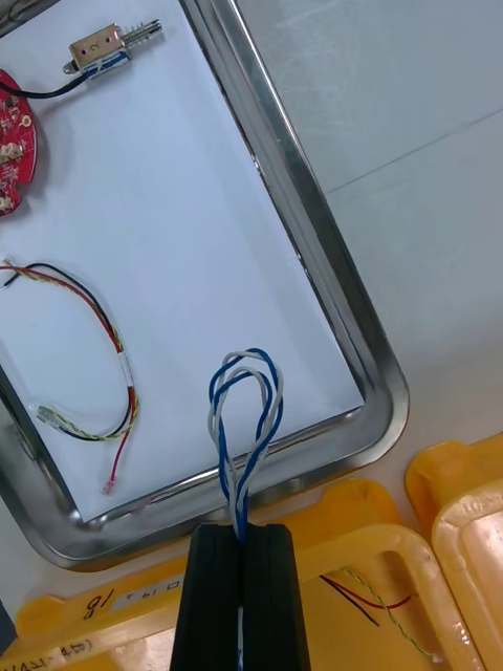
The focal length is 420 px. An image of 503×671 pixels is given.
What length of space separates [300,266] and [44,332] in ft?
0.564

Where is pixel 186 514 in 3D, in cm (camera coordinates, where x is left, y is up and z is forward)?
(3.6, -11.4, 26.1)

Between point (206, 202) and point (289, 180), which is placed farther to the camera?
point (206, 202)

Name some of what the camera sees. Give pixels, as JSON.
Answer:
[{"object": "circuit board", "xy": [13, 135]}]

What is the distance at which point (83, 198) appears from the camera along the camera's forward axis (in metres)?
0.256

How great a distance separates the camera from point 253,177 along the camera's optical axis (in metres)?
0.248

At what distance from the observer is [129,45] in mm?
236

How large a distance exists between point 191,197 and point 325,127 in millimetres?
90

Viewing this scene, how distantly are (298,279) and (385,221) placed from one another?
0.205 feet

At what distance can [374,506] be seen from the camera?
0.250 meters

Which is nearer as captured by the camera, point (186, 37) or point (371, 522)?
point (371, 522)

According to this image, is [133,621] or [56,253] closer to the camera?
[133,621]

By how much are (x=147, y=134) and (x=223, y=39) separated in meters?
0.067

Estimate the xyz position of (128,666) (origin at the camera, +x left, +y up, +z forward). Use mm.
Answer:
(86, -251, 309)

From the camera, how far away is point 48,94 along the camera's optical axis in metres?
0.240

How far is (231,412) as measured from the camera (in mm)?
272

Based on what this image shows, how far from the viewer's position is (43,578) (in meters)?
0.307

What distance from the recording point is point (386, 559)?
0.920ft
